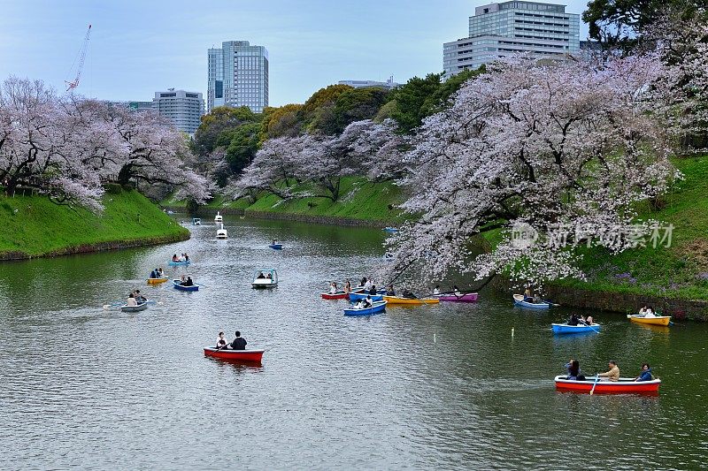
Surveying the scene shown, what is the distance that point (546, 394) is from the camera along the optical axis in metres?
26.3

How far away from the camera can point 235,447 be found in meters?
21.3

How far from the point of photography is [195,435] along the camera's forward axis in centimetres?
2227

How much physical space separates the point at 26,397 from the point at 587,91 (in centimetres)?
3304

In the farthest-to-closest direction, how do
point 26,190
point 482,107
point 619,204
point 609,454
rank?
1. point 26,190
2. point 482,107
3. point 619,204
4. point 609,454

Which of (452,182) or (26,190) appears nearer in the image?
(452,182)

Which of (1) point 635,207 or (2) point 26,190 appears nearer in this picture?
(1) point 635,207

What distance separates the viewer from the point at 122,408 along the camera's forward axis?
24516mm

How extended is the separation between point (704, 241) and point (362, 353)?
2256cm

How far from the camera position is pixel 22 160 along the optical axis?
68.4m

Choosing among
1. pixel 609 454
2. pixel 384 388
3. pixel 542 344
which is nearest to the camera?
pixel 609 454

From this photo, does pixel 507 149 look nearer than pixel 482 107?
Yes

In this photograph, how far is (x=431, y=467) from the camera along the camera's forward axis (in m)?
20.0

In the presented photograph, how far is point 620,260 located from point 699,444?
22.1m

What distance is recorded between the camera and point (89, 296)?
149 ft

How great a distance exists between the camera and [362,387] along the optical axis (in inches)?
1065

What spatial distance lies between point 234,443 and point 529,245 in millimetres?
24388

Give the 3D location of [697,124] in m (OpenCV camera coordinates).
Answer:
(25.48, -8.26, 51.56)

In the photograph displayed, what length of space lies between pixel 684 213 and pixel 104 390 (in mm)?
35594

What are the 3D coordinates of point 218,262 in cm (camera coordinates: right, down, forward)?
(-1262, 255, 6462)

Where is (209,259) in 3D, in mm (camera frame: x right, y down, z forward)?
(-13985, 2309, 67250)

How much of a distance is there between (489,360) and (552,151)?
53.2 feet

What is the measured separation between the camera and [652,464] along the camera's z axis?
20188 mm
